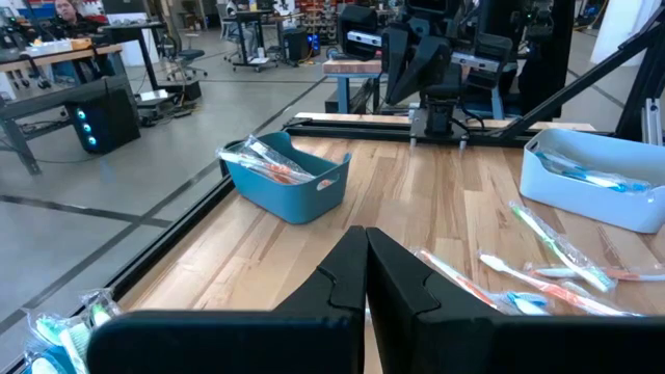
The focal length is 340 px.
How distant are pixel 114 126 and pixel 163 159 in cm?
73.9

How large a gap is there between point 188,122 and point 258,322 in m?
4.20

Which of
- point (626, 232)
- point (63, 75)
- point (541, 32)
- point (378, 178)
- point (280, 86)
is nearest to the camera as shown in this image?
point (626, 232)

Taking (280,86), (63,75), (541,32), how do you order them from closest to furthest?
(541,32) → (63,75) → (280,86)

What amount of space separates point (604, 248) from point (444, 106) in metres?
0.41

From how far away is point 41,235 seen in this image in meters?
2.02

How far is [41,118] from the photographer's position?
10.584 ft

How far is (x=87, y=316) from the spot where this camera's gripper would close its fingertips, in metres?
0.28

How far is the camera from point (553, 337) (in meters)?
0.04

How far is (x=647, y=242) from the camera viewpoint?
1.442 ft

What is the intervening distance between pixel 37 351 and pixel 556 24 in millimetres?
1833

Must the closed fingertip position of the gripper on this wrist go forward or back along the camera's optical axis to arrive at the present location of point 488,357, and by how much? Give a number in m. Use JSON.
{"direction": "back", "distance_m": 0.073}

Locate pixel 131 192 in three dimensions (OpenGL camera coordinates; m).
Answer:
(-1.487, -0.023, -2.446)

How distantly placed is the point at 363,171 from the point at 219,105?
4.05 metres

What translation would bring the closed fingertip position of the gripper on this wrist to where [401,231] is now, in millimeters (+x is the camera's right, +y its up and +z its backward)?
(88, -42, -381)

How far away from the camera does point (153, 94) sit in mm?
3998

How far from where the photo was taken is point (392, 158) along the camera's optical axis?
2.318ft

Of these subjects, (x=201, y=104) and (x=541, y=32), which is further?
(x=201, y=104)

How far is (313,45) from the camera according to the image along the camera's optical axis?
5.51 metres

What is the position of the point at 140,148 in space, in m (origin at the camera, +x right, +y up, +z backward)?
(-1.856, 0.398, -3.201)

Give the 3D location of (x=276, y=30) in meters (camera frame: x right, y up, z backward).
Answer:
(-0.924, 2.550, -5.369)

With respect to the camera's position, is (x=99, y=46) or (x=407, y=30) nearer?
(x=407, y=30)

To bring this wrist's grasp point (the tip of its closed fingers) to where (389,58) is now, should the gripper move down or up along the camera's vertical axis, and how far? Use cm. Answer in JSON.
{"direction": "up", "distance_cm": 16.1}

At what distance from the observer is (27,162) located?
277.2cm

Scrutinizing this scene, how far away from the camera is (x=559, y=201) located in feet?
1.66

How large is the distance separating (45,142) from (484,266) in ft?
14.25

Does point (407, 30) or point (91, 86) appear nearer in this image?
point (407, 30)
